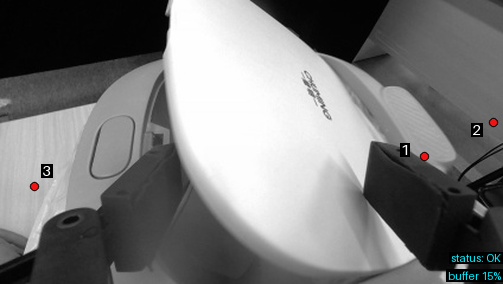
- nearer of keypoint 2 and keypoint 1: Keypoint 1.
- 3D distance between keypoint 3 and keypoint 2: 1644 mm.
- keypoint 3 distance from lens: 376 mm.
